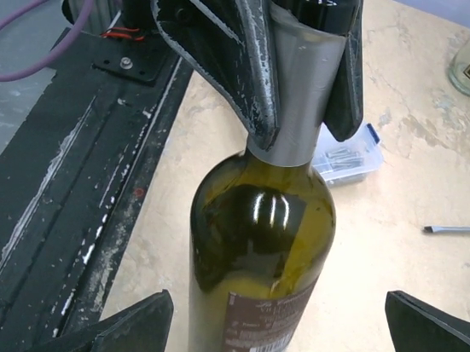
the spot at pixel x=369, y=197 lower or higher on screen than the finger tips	higher
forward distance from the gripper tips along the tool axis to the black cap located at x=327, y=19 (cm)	4.1
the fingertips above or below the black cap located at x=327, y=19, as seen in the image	below
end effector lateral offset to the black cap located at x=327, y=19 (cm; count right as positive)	1.6
